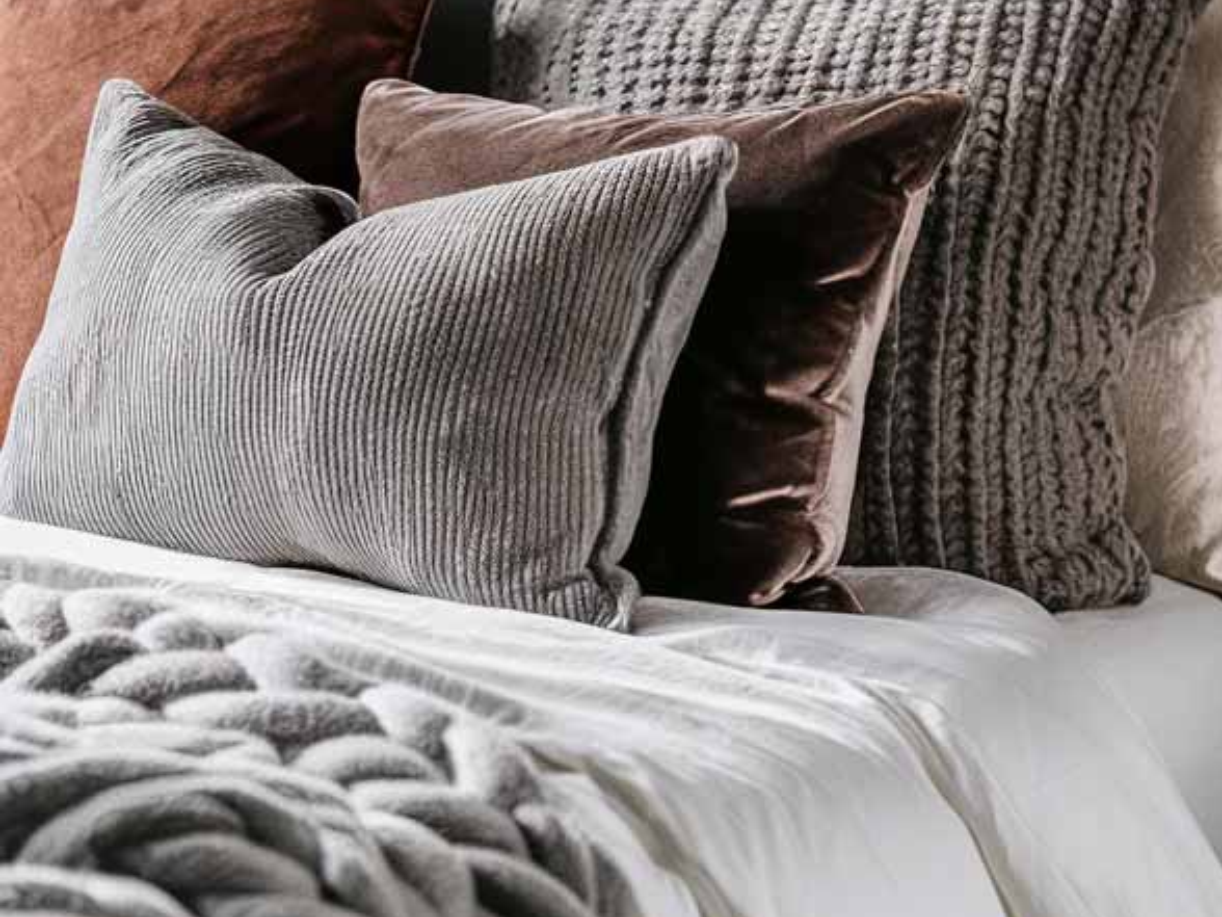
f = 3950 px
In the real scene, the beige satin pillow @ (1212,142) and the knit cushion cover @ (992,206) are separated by 0.2 m, point to point.
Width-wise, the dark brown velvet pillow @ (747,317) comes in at 0.4 m.
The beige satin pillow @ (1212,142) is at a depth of 2.9 m.
